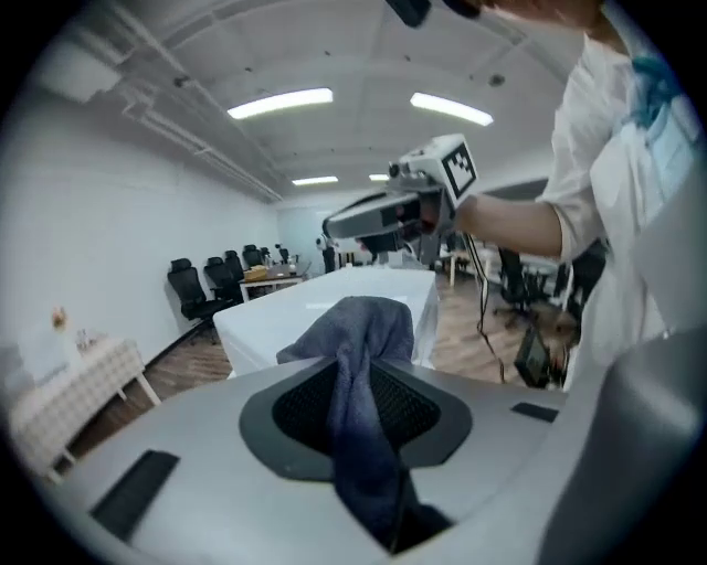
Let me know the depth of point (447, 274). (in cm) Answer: Around 415.9 cm.
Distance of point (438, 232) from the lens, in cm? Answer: Around 19.3 cm.
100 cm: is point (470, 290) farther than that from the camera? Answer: Yep
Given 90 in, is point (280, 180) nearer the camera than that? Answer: Nope
